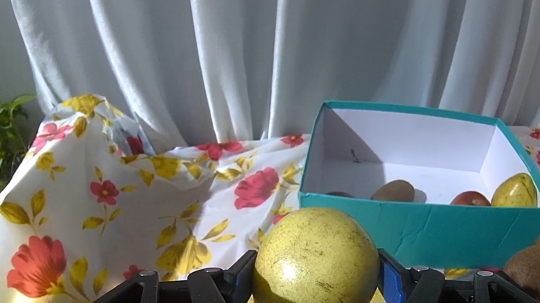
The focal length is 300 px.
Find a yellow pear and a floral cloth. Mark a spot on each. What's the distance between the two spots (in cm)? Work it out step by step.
Yellow pear: pixel (317, 265), depth ≈ 10.7 cm
Floral cloth: pixel (92, 210), depth ≈ 30.6 cm
Gap across the image ≈ 29.1 cm
Depth gap = 30.6 - 10.7 = 19.9 cm
Distance = √(gap across the image² + depth gap²) = √(29.1² + 19.9²) = 35.3 cm
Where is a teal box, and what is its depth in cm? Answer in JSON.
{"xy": [363, 146], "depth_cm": 46.6}
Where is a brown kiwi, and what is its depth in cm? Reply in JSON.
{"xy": [539, 267], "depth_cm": 16.7}
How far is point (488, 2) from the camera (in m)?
0.393
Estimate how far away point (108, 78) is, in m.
0.403
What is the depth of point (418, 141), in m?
0.444
